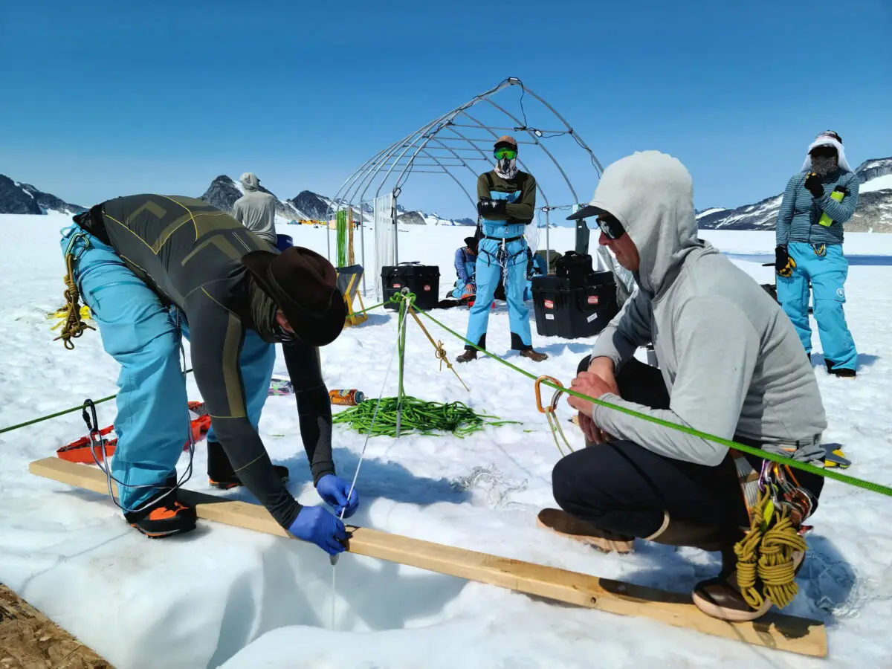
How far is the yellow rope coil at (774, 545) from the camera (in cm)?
152.1
